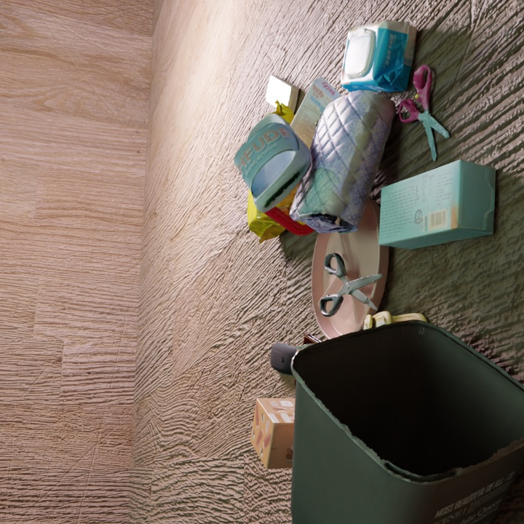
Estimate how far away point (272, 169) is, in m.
0.951
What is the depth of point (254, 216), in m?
1.224
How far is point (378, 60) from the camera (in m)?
0.902
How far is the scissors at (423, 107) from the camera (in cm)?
85.5
